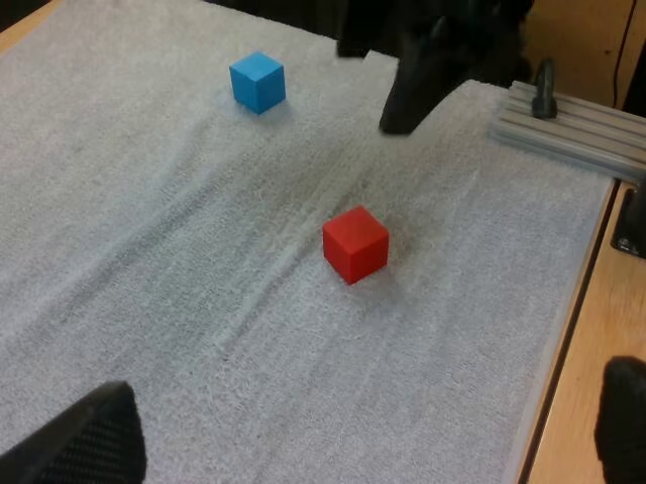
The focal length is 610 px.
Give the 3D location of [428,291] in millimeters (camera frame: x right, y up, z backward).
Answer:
(76, -32, -505)

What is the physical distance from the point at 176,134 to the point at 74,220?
142 mm

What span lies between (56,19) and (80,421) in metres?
0.865

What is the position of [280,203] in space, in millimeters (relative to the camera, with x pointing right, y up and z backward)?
(-53, 47, -578)

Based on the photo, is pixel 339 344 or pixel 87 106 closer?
pixel 339 344

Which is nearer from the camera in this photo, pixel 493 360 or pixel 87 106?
pixel 493 360

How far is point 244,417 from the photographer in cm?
43.8

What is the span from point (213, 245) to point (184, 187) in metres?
0.085

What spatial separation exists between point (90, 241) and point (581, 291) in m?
0.424

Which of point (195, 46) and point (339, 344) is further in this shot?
point (195, 46)

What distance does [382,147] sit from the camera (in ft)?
2.046

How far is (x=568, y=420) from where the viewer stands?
1.406 feet

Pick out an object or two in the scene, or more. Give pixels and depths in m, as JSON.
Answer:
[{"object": "small blue cube", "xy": [257, 82], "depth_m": 0.643}]

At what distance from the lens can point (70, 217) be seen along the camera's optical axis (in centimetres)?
57.3

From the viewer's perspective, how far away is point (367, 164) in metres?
0.608

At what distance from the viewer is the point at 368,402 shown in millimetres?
442

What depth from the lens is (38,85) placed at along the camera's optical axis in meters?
0.713

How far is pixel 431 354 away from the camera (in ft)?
1.530
